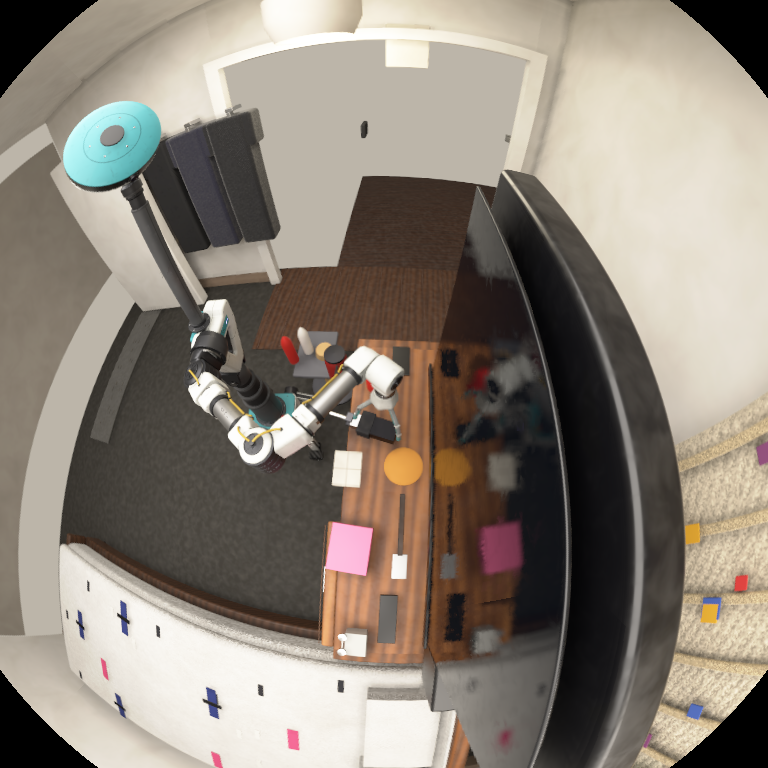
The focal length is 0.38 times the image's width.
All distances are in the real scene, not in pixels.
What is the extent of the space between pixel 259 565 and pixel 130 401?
79.28 inches

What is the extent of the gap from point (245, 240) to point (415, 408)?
206.1cm

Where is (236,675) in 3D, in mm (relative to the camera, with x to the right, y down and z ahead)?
(-725, 1433, 754)

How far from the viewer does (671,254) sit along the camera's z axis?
581mm

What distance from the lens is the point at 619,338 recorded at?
210mm

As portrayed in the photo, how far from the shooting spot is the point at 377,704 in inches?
26.16

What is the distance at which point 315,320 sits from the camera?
2.40m

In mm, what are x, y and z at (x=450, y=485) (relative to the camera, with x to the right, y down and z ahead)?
(148, 226, 604)

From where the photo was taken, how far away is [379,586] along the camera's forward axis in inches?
31.67

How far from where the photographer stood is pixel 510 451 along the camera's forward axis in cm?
30.7

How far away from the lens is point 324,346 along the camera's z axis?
5.626 feet

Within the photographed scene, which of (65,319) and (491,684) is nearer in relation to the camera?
(491,684)

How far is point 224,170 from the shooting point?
4.709 feet

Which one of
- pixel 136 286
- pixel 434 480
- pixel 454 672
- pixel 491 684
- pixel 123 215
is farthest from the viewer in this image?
pixel 136 286

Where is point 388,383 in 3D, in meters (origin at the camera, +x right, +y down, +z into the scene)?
(0.011, -0.001, 0.700)

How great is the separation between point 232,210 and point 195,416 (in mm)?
1715

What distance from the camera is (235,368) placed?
41.22 inches

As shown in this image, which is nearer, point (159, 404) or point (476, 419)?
point (476, 419)

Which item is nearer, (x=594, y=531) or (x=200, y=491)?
(x=594, y=531)

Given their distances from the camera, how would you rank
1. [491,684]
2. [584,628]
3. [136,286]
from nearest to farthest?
[584,628] < [491,684] < [136,286]

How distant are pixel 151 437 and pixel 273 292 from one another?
1777mm

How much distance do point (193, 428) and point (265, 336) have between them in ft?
3.26

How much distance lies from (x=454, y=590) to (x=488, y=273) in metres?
0.57
